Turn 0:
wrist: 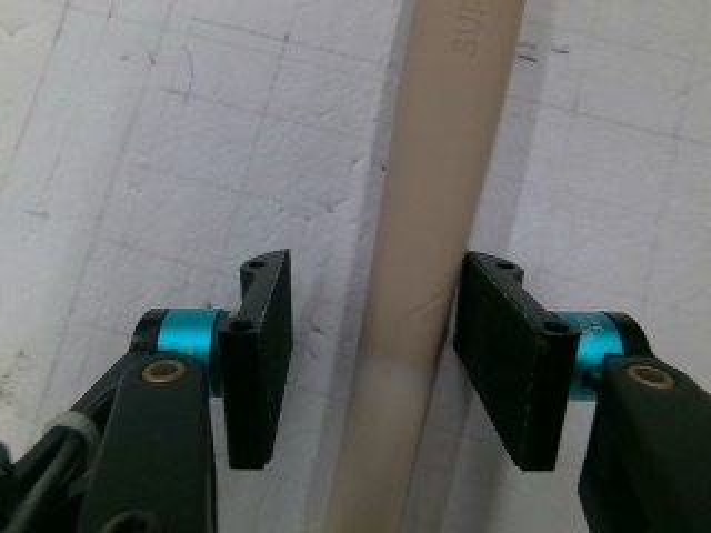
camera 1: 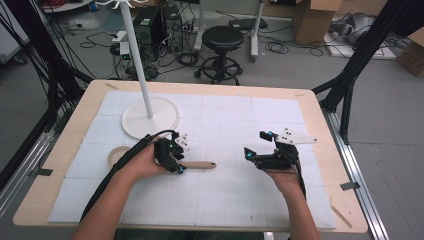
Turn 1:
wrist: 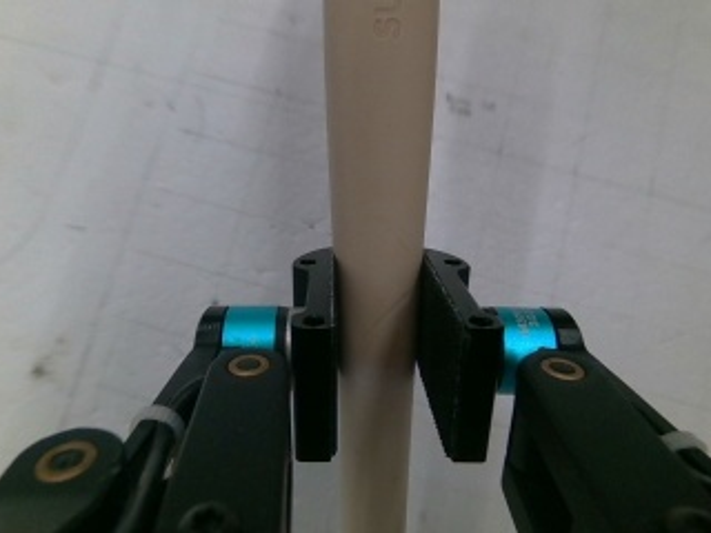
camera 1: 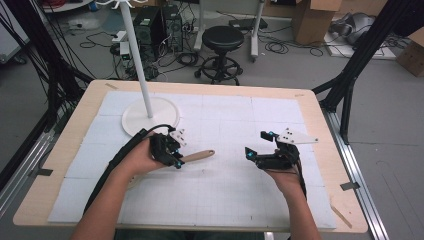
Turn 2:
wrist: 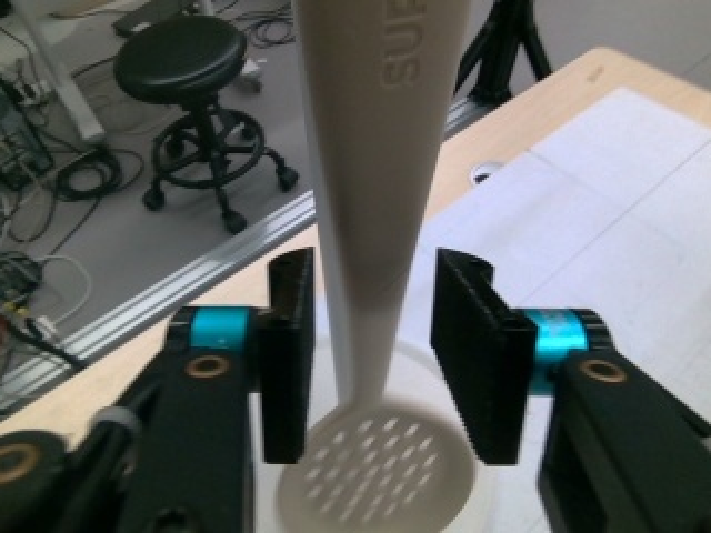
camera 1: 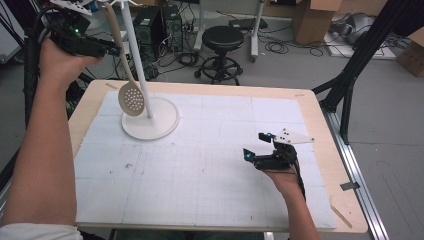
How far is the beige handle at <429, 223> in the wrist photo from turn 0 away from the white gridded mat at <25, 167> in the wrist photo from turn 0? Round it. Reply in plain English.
I get 4 in.
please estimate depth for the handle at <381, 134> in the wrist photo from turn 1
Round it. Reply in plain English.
It's 3 in away.
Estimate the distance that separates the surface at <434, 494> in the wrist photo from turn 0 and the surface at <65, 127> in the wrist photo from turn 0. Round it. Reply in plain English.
Somewhere around 5 in.
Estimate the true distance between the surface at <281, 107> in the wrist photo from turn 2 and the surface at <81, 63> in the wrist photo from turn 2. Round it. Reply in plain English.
Around 35 in.
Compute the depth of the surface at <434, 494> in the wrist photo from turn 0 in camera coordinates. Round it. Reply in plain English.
4 in.
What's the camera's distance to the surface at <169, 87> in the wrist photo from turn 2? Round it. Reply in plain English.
I'd estimate 41 in.
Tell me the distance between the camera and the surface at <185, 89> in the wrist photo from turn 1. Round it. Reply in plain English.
Roughly 6 in.
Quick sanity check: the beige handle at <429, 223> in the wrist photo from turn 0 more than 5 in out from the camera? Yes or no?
no
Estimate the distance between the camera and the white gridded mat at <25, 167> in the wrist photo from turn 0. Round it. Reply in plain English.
The camera is 4 in from the white gridded mat at <25, 167> in the wrist photo from turn 0.
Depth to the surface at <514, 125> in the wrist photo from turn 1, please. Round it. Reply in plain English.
6 in, roughly.
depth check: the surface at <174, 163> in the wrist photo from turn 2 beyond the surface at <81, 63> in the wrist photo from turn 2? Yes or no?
no
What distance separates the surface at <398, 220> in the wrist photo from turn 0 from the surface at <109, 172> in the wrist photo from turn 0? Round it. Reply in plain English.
Around 3 in, point to point.
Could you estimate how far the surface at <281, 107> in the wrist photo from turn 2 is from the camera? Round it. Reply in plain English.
66 in, roughly.
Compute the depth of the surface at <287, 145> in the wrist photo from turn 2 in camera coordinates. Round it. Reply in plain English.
Around 61 in.
